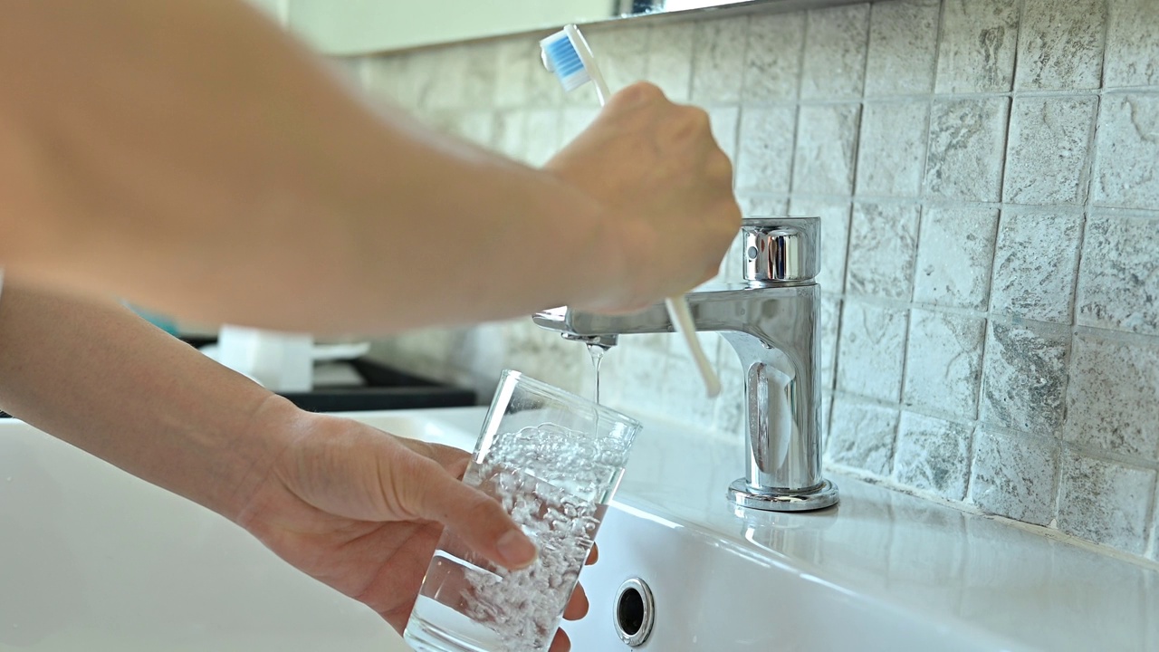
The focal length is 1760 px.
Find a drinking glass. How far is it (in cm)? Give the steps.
Location: (550, 507)
Edge pixels: (466, 651), (582, 398)
Apparent size = √((582 − 466)² + (651 − 398)²) = 278 px
True size ≈ 12.1 cm
Distance from the camera = focal length × true size / apparent size = 1760 × 12.1 / 278 = 76.6 cm
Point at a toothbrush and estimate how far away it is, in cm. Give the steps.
Location: (574, 77)
Edge pixels: (560, 32), (716, 393)
Apparent size = √((716 − 560)² + (393 − 32)²) = 393 px
True size ≈ 18.0 cm
Distance from the camera = focal length × true size / apparent size = 1760 × 18.0 / 393 = 80.6 cm
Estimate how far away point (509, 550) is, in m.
0.730
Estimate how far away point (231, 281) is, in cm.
55.4
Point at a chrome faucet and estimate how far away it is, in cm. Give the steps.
Location: (761, 351)
Edge pixels: (742, 224), (811, 507)
Apparent size = √((811 − 742)² + (507 − 224)²) = 291 px
True size ≈ 14.8 cm
Distance from the camera = focal length × true size / apparent size = 1760 × 14.8 / 291 = 89.5 cm
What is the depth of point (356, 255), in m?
0.565
